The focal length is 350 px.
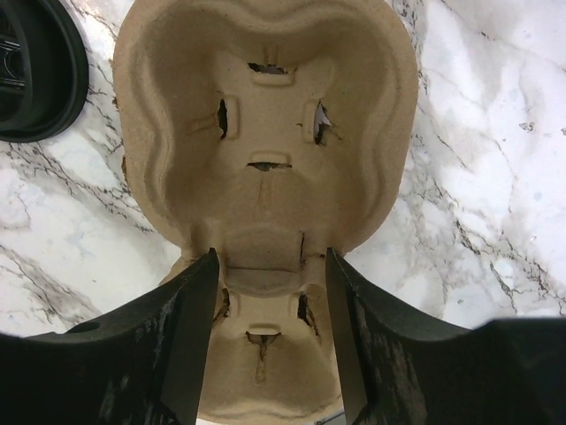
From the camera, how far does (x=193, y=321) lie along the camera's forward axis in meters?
0.109

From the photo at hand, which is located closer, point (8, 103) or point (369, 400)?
point (369, 400)

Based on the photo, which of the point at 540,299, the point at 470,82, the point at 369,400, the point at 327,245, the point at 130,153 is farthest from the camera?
the point at 540,299

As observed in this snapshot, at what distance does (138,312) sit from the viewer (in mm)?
84

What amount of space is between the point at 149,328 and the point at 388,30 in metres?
0.112

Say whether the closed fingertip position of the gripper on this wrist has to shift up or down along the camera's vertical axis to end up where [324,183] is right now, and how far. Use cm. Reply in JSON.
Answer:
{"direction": "up", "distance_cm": 3.4}

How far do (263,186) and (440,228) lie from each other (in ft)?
0.398

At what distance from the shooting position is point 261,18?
11.5 centimetres

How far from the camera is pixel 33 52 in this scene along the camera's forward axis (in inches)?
6.36

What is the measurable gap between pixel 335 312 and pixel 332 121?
0.278ft

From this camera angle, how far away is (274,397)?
19.5 cm

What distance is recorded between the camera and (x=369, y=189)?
0.452 ft

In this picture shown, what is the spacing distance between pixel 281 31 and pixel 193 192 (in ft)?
0.245

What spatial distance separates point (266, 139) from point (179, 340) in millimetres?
104

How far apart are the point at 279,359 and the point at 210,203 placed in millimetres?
112

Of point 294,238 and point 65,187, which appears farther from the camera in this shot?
point 65,187

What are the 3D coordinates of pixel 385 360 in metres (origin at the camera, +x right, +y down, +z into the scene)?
(0.018, 0.027, 0.063)

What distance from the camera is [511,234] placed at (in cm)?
21.5

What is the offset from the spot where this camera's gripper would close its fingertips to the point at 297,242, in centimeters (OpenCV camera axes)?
(1.1, -0.8, 0.1)

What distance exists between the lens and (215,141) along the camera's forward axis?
0.165 metres

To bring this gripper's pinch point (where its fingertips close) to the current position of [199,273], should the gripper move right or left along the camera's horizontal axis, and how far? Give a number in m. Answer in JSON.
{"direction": "left", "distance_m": 0.023}

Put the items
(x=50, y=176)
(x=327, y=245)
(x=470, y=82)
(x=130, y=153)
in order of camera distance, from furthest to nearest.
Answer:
1. (x=50, y=176)
2. (x=470, y=82)
3. (x=327, y=245)
4. (x=130, y=153)

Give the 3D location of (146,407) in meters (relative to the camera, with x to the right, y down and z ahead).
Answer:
(-0.030, 0.042, 0.074)

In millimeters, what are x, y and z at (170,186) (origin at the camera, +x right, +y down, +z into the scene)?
(-46, -11, 140)

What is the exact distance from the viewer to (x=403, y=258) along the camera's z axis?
22.5cm

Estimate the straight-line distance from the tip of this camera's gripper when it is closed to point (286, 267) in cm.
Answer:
0.9

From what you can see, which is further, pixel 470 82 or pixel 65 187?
pixel 65 187
